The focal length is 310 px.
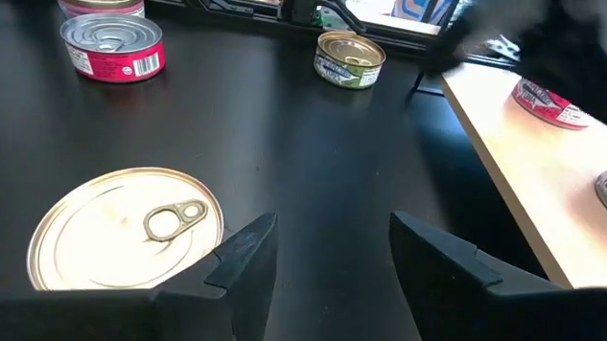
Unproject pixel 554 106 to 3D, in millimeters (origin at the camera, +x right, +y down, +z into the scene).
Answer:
(257, -65, 311)

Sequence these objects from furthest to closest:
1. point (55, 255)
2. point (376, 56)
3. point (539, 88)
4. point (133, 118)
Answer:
point (376, 56) > point (539, 88) > point (133, 118) > point (55, 255)

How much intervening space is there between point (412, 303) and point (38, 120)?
307mm

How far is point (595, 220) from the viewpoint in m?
0.23

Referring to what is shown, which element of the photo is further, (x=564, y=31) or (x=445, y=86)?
(x=445, y=86)

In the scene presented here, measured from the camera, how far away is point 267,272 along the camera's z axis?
85 mm

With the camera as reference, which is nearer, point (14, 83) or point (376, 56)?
point (14, 83)

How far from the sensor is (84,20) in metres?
0.30

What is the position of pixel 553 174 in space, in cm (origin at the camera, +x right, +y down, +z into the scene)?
(21.4, 0.4, 25.9)

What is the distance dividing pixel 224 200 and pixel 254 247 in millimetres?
163

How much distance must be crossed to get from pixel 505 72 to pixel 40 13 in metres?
0.58

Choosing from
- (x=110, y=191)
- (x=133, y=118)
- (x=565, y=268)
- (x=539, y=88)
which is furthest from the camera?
(x=539, y=88)

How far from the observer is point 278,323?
0.18 meters

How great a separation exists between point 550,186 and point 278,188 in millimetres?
222

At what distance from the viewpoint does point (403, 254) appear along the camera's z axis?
93 millimetres

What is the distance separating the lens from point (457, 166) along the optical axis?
0.31 m

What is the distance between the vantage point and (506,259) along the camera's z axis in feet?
0.79

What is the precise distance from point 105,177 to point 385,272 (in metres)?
0.18

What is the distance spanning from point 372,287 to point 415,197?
99mm

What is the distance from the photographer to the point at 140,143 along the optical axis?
0.838 feet

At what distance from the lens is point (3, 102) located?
26.0cm

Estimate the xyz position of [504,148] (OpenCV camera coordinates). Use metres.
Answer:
(0.180, -0.019, 0.273)

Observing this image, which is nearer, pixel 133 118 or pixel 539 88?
pixel 133 118
